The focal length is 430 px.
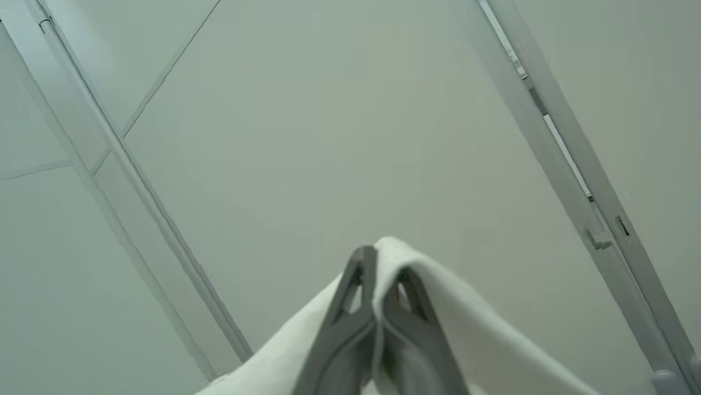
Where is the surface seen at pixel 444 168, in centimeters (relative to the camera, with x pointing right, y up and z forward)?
(16.1, 4.9, 73.0)

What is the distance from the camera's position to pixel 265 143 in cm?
92.1

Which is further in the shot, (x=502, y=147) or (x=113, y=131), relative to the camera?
(x=113, y=131)

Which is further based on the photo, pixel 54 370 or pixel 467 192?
pixel 54 370

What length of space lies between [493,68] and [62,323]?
1.05 m

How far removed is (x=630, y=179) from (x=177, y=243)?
103.7 centimetres

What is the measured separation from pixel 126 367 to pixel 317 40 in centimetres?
86.6

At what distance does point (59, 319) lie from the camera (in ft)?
3.19

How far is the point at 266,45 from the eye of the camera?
2.784ft

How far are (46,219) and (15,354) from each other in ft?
1.06

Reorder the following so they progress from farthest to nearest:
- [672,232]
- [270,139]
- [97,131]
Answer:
1. [97,131]
2. [270,139]
3. [672,232]

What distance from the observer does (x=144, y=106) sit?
3.552 ft

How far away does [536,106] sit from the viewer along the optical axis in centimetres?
63.2

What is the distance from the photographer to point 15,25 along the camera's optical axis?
117.4 centimetres

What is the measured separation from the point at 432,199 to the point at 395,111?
0.17 meters

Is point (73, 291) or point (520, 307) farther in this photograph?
point (73, 291)

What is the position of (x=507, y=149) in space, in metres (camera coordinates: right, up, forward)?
(0.246, 0.074, 0.664)

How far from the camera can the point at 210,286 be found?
1158 mm

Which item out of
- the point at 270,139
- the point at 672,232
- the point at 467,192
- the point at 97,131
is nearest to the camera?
the point at 672,232

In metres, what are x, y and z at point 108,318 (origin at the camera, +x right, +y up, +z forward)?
(-0.588, -0.295, 1.040)

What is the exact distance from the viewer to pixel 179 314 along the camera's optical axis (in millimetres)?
1158

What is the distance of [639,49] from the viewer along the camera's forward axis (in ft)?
1.79

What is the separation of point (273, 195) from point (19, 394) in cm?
66.2
